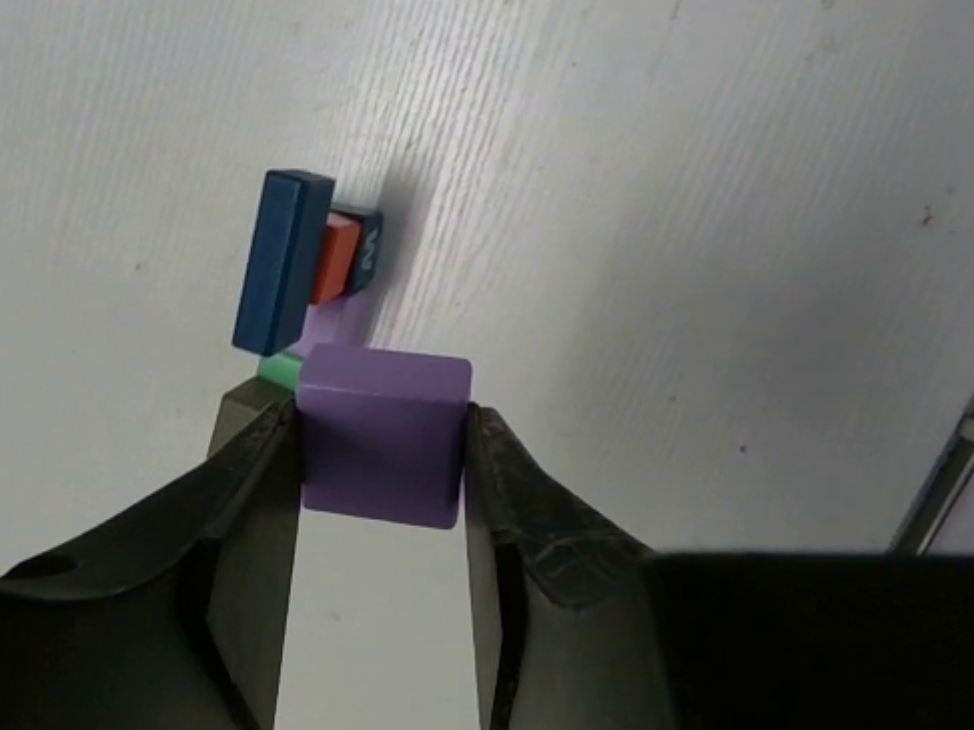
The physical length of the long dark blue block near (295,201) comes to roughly 6.1 cm.
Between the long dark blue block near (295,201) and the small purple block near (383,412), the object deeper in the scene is the long dark blue block.
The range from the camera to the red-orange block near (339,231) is 28.1 cm.
